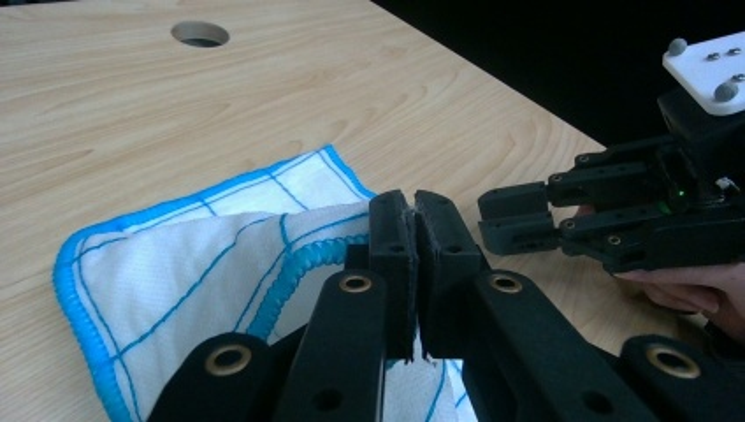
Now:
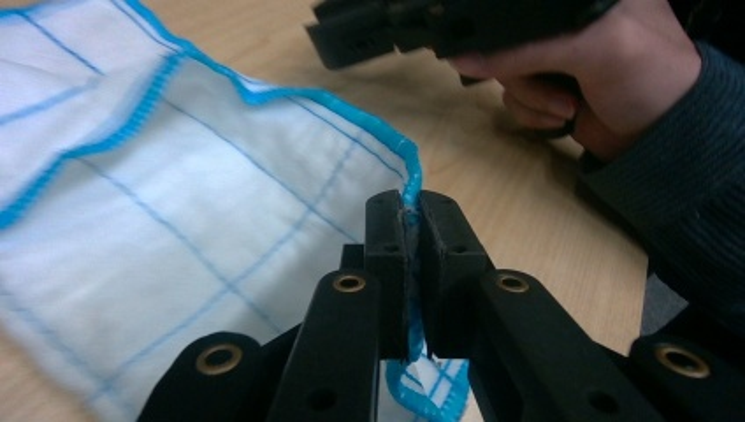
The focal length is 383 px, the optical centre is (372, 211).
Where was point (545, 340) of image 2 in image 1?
on the gripper
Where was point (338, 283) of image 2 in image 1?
on the gripper
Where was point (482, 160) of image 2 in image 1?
[614, 323]
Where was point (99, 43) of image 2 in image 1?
[319, 197]
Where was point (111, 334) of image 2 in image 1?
out of view
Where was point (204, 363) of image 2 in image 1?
on the gripper
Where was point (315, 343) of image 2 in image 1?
on the gripper
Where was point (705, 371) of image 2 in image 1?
on the gripper
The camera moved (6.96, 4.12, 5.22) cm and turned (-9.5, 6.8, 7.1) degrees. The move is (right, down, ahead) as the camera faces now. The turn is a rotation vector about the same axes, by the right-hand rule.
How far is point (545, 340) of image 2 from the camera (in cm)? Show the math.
Match in image 1: it moves with the camera, so can't triangulate
Depth ~ 5.6 cm
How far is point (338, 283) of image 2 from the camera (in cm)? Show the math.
Match in image 1: it moves with the camera, so can't triangulate
Depth ~ 7.3 cm
